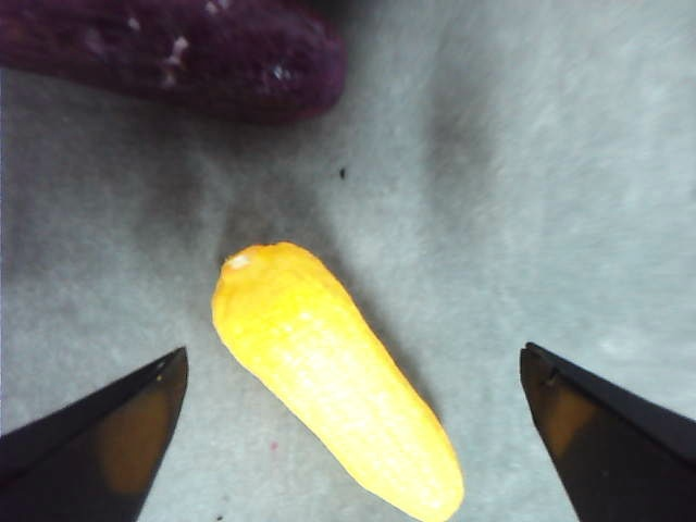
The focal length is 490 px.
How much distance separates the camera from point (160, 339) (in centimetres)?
17.8

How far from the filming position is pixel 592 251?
239 mm

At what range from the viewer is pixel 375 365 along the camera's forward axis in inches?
6.55

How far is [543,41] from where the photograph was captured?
8.62 inches

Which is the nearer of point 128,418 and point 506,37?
point 128,418

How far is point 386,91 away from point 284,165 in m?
0.051

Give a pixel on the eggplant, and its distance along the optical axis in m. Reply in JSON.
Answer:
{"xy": [173, 53], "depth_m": 0.138}

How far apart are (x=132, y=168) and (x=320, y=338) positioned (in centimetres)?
8.8

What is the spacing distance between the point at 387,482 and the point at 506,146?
5.75 inches

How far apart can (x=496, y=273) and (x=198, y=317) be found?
128 millimetres

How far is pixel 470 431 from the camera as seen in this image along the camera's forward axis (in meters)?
0.227

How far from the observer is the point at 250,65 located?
14.4 centimetres

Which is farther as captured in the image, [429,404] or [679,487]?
[429,404]

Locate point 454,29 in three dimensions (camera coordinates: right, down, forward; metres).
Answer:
(0.040, -0.096, 0.205)

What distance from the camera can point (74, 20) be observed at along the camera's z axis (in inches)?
5.12

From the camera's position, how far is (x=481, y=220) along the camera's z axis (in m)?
0.217

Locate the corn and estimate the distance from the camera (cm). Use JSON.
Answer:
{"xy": [332, 375], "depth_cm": 15.7}

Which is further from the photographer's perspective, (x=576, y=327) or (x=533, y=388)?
(x=576, y=327)

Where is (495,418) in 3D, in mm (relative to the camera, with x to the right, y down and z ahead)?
(65, 73, 230)
